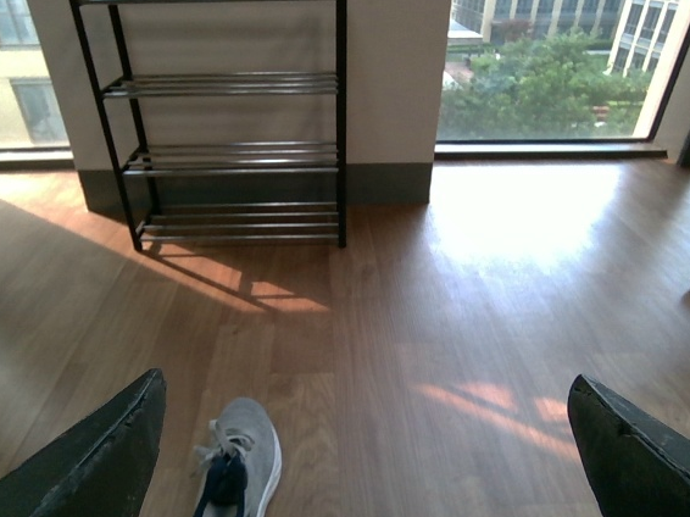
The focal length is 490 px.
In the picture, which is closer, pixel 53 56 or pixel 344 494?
pixel 344 494

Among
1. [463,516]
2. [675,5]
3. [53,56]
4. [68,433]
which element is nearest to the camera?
[68,433]

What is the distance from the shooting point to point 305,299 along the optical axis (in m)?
0.95

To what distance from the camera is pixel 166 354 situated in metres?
0.81

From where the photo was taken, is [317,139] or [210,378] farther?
[317,139]

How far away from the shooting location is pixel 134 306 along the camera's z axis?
36.43 inches

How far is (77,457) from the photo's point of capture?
69 millimetres

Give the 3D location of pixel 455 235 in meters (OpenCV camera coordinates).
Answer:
(0.266, -0.054, 1.189)

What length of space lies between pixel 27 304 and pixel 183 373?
406mm

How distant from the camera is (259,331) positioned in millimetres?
869

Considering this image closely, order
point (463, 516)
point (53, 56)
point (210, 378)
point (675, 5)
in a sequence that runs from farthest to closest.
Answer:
1. point (675, 5)
2. point (53, 56)
3. point (210, 378)
4. point (463, 516)

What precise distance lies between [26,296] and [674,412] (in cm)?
116.6

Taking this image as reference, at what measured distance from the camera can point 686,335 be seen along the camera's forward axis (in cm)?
88.0

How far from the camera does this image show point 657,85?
5.242 feet

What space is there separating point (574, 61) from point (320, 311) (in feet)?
4.07

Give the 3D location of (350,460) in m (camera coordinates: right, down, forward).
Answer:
(0.007, 0.275, 0.650)

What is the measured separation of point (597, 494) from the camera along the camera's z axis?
9.0 cm

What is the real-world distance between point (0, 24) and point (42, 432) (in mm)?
1287

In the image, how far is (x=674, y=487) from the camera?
0.07 metres

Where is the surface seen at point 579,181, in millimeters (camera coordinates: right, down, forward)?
(715, -235, 1508)

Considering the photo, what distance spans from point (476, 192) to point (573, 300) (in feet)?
1.77

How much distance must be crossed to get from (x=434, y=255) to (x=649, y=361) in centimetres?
45.8

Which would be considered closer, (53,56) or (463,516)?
(463,516)
